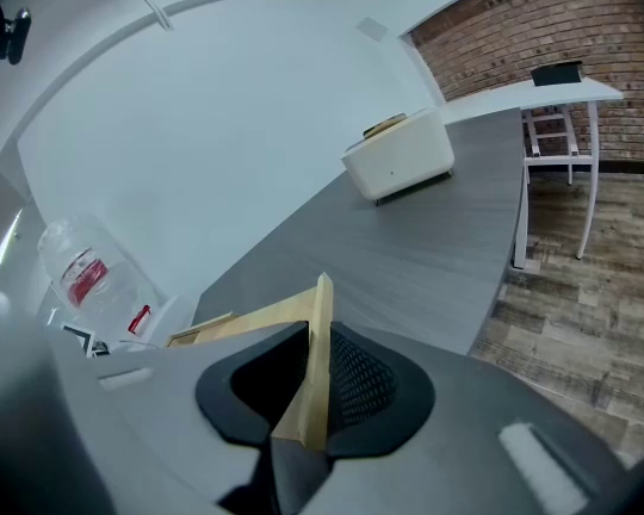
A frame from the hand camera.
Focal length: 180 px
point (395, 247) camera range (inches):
9.7
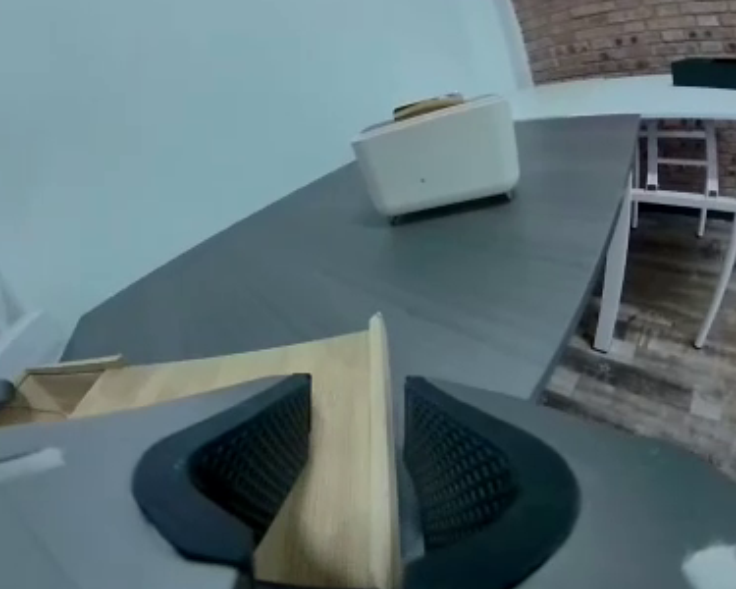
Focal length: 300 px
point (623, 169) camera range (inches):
12.0
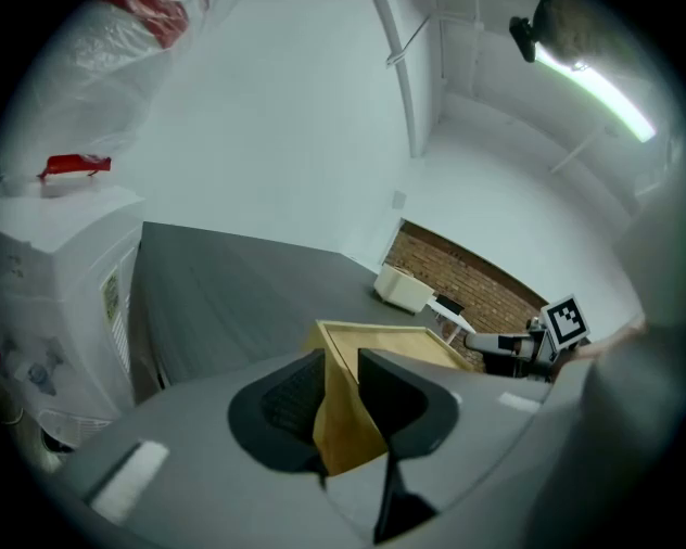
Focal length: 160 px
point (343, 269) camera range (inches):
32.0
